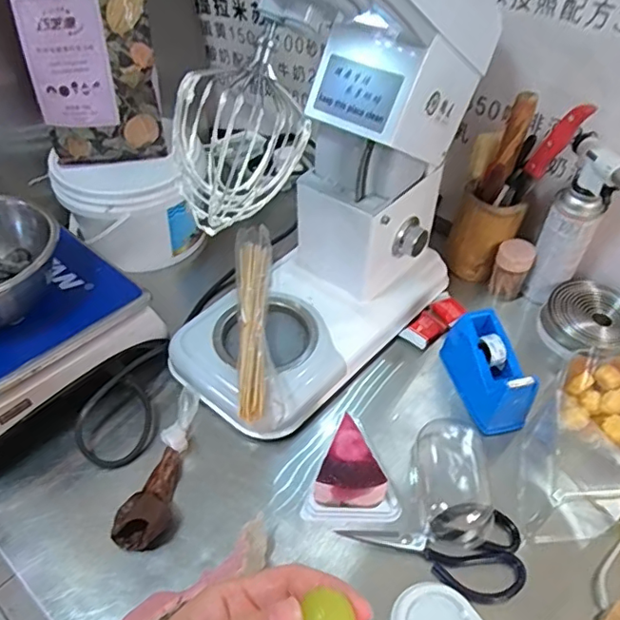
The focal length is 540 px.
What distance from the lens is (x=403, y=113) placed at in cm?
61.6

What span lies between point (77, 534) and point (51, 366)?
19.5 cm

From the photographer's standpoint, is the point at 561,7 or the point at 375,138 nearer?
the point at 375,138

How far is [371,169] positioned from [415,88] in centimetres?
9.9

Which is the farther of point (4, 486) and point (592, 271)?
point (592, 271)

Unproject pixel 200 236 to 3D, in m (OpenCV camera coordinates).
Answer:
(-0.183, -0.120, 0.910)

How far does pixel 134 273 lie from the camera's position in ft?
2.908

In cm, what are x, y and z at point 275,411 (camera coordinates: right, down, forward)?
(-4.0, 11.8, 62.0)

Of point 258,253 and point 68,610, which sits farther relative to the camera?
point 258,253

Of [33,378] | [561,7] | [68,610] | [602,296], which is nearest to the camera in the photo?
[68,610]

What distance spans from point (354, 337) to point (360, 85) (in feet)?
0.995

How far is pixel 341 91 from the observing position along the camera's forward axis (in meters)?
0.647

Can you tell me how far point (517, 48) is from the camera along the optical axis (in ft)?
2.461

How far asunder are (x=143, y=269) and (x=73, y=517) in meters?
0.420

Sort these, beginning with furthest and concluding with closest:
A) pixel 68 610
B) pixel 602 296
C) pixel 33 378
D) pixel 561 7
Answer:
pixel 602 296 → pixel 561 7 → pixel 33 378 → pixel 68 610

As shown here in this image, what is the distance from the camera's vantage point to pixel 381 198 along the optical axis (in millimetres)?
690

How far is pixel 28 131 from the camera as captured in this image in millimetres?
882

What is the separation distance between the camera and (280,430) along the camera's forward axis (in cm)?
65.6

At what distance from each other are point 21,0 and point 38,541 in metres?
0.636

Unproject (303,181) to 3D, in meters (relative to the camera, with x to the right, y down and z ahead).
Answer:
(-0.009, -0.167, 0.735)

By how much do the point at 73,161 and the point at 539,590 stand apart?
83.9 centimetres

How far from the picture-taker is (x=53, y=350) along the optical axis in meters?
0.614

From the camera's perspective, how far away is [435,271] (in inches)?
32.64
